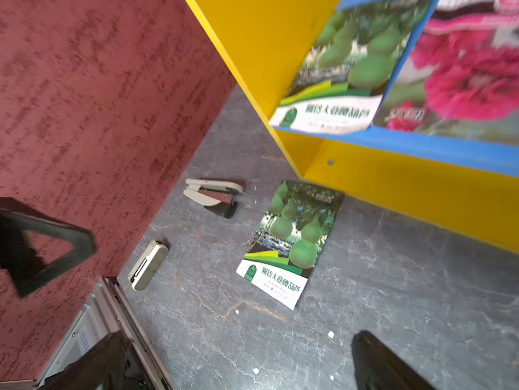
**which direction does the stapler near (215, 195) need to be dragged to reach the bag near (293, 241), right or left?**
Right

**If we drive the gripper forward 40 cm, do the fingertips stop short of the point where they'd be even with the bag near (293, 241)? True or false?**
False

